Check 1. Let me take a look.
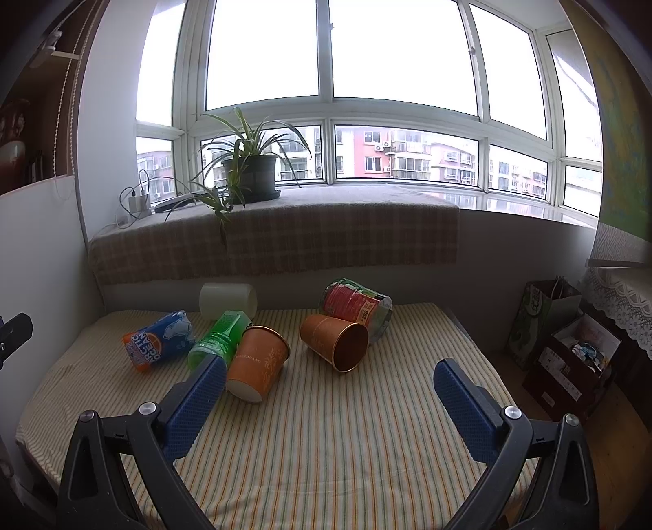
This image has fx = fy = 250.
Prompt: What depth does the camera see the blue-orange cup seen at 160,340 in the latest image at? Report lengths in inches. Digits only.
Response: 12.6

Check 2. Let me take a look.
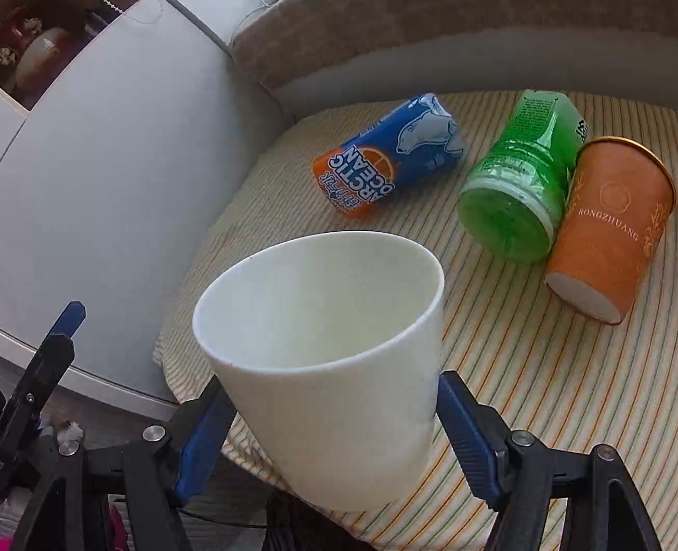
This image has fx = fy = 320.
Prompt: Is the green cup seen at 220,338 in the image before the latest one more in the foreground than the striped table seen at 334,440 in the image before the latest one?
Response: No

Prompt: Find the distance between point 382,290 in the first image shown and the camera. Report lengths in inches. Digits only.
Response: 21.3

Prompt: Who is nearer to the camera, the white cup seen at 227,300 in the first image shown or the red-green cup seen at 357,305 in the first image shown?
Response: red-green cup

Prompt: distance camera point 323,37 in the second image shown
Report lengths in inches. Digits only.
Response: 14.1

